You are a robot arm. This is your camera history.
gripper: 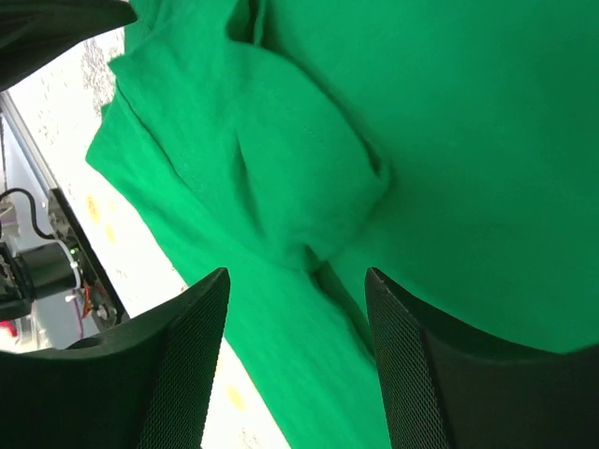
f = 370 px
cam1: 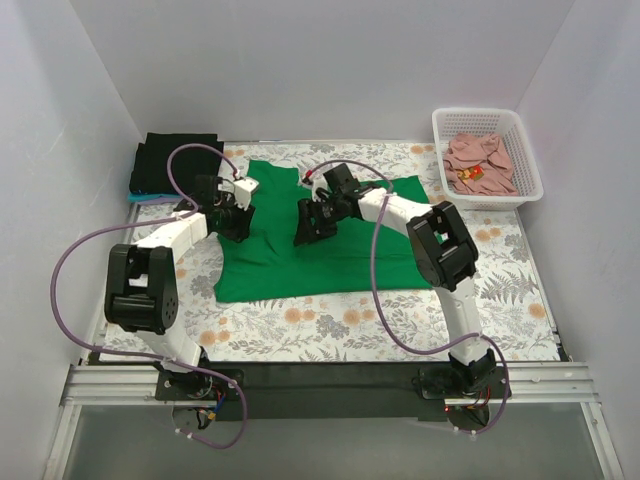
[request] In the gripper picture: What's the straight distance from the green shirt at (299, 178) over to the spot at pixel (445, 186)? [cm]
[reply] 7.1 cm
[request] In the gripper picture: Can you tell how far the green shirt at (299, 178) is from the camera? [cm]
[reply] 18.2 cm
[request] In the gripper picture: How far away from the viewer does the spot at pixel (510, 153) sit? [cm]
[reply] 12.3 cm
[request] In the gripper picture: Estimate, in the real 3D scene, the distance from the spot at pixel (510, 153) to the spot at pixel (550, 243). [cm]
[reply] 3.3 cm
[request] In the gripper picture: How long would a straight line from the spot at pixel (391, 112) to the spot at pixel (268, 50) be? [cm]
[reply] 7.4 cm
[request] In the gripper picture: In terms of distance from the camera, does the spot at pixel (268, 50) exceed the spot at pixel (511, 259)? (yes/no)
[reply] Yes
